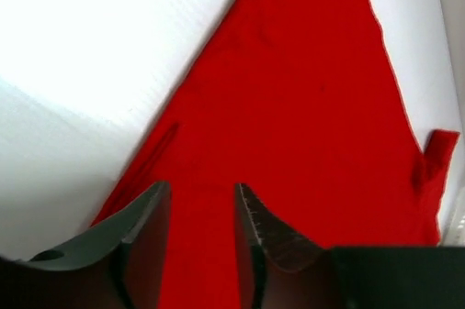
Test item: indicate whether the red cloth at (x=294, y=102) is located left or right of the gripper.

right

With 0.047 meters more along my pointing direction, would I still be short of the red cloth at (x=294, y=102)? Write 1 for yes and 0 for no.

1

